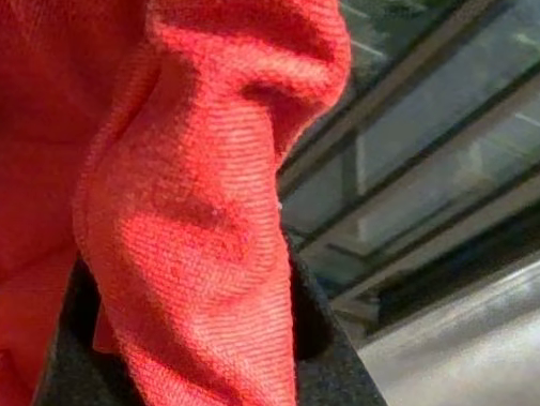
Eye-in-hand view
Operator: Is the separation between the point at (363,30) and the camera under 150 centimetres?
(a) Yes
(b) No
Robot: a
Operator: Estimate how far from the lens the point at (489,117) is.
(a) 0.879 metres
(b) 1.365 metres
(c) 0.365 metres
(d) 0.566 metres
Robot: a
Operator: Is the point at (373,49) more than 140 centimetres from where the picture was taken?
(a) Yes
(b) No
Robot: b
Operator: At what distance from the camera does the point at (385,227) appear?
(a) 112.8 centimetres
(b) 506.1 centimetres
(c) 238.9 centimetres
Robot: a
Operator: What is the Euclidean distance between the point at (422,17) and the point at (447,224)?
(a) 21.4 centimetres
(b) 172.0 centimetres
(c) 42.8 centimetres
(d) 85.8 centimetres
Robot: c
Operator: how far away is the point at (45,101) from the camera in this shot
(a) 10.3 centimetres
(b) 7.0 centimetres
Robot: a
